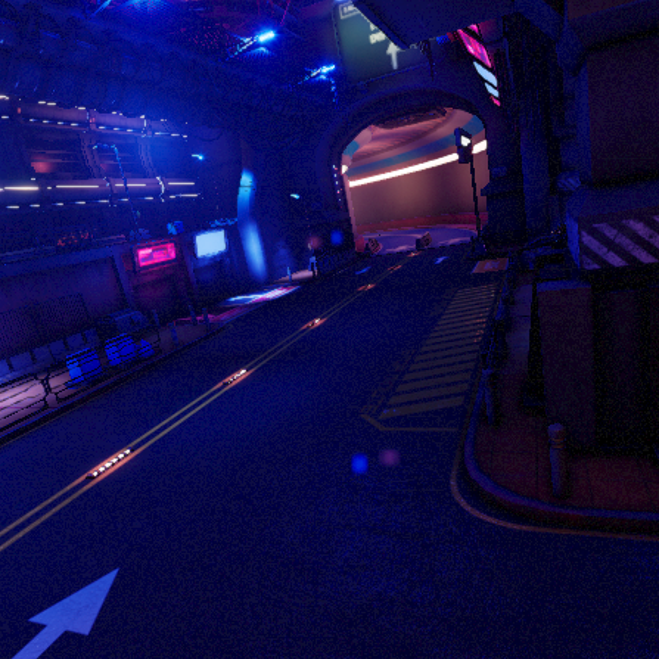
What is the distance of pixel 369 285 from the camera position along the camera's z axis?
27.6 m

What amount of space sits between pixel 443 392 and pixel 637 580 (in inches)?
241

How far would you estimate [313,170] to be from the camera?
38.2m

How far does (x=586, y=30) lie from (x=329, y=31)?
1316 inches

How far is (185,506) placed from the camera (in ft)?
28.1

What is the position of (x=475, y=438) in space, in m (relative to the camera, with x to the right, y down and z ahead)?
(2.68, 2.00, 8.47)

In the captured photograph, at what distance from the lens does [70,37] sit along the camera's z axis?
16694 mm

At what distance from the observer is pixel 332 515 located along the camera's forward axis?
7452 millimetres

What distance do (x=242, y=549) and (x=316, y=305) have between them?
18.1 metres

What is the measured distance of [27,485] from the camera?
1065cm

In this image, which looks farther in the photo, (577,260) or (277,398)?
(277,398)

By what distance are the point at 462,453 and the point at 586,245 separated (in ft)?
13.3

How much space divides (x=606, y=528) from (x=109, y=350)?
17.6 m

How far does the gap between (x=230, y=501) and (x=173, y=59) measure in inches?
786

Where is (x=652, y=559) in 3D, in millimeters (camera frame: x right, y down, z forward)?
(3833, 2729, 5410)

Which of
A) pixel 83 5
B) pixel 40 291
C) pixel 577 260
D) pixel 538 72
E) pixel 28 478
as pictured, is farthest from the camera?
pixel 538 72

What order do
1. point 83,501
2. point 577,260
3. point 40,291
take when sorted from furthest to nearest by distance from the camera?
1. point 40,291
2. point 83,501
3. point 577,260

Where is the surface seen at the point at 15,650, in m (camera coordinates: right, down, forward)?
(-3.96, 4.08, 6.09)

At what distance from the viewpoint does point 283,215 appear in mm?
38720

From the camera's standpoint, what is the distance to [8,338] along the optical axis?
783 inches

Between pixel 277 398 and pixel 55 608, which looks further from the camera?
pixel 277 398

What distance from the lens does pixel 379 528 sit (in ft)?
22.7

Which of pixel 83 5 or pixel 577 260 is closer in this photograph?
pixel 577 260
